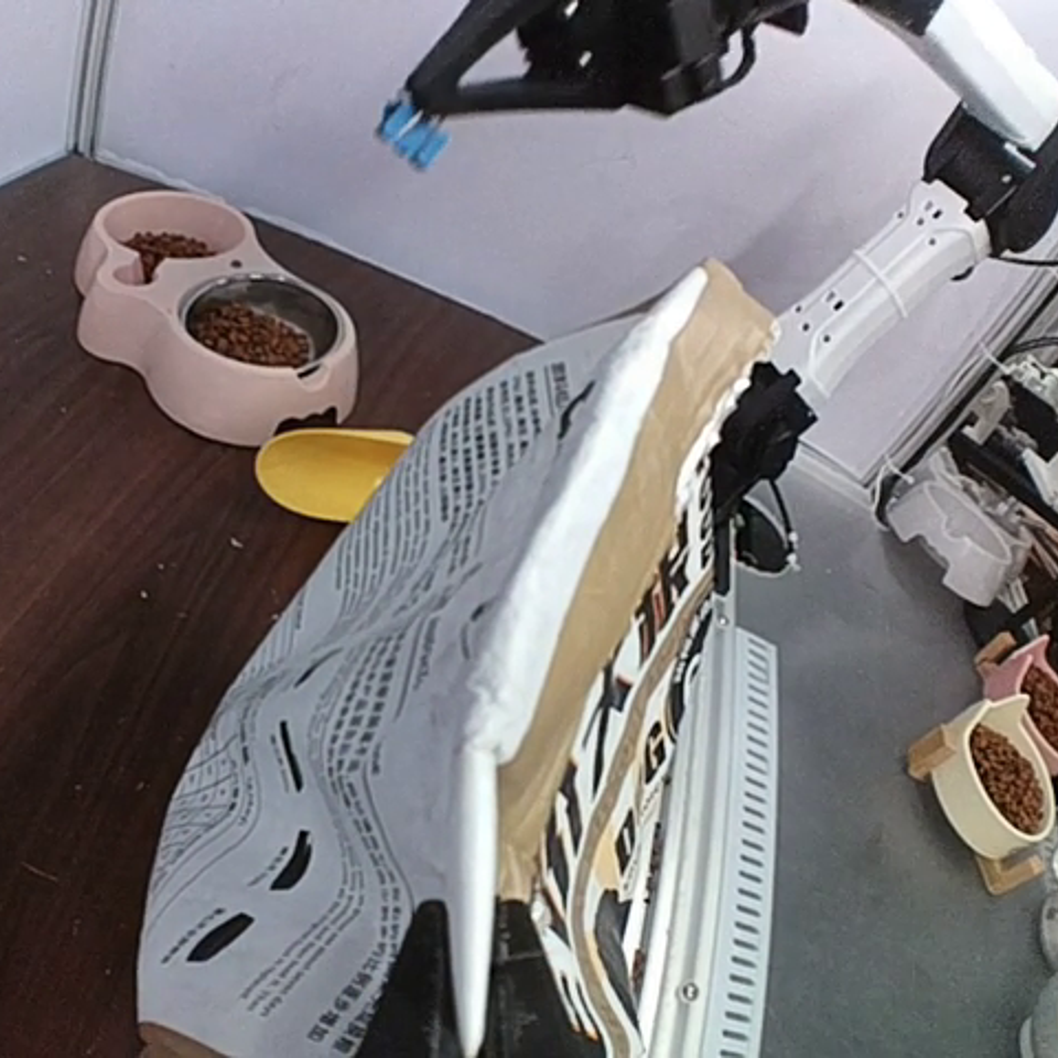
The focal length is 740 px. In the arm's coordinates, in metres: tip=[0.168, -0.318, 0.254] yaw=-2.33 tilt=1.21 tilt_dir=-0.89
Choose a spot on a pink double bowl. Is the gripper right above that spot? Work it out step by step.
Pink double bowl: pixel (234, 402)
Where the gripper would land: (469, 937)
Error right in the picture ≈ -0.092 m
Error up in the picture ≈ 0.360 m
Picture right, in the arm's axes = (cos(yaw), sin(yaw)) = (cos(-2.33), sin(-2.33)) = (-0.688, -0.725)
Picture up, in the arm's axes = (-sin(yaw), cos(yaw)) = (0.725, -0.688)
Move = error right × picture right + error up × picture up = -0.092 × (-0.688, -0.725) + 0.360 × (0.725, -0.688) = (0.324, -0.181) m
Goal = tip + move = (0.168, -0.318) + (0.324, -0.181) = (0.492, -0.499) m
Length of the move = √(0.324² + (-0.181)²) = 0.371 m
Lined up (within 0.02 m)? 0.371 ≥ 0.02, so no
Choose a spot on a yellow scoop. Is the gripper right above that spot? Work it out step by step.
Yellow scoop: pixel (322, 474)
Where the gripper would land: (469, 937)
Error right in the picture ≈ -0.026 m
Error up in the picture ≈ 0.306 m
Picture right, in the arm's axes = (cos(yaw), sin(yaw)) = (cos(-2.33), sin(-2.33)) = (-0.688, -0.725)
Picture up, in the arm's axes = (-sin(yaw), cos(yaw)) = (0.725, -0.688)
Move = error right × picture right + error up × picture up = -0.026 × (-0.688, -0.725) + 0.306 × (0.725, -0.688) = (0.240, -0.192) m
Goal = tip + move = (0.168, -0.318) + (0.240, -0.192) = (0.408, -0.510) m
Length of the move = √(0.240² + (-0.192)²) = 0.307 m
Lined up (within 0.02 m)? 0.307 ≥ 0.02, so no
